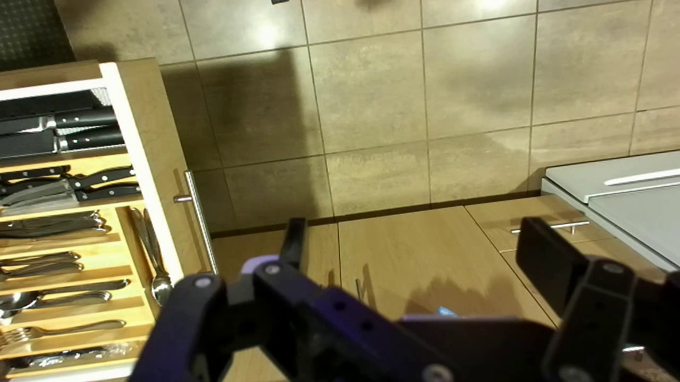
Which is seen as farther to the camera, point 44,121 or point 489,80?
point 489,80

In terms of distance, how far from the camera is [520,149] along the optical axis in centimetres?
133.7

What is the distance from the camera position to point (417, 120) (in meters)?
1.287

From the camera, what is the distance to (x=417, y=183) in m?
1.371

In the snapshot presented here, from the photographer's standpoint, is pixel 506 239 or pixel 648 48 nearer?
pixel 506 239

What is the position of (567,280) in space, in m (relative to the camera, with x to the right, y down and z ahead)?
(0.073, 0.029, 0.127)

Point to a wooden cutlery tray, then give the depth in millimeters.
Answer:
(109, 259), 619 millimeters

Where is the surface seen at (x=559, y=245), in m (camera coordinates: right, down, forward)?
(0.074, 0.018, 0.133)

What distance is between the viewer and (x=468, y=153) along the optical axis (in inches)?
52.61

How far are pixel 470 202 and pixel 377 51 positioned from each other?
0.625 meters

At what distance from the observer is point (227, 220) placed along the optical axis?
139.8cm

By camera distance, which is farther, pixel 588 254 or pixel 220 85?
pixel 220 85

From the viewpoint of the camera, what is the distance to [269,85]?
4.038 ft

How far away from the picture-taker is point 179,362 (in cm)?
8.0

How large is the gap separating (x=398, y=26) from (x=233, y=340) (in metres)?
1.206

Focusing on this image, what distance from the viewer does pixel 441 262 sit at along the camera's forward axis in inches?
39.90

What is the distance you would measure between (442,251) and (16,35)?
4.560ft

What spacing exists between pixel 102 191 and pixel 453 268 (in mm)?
774
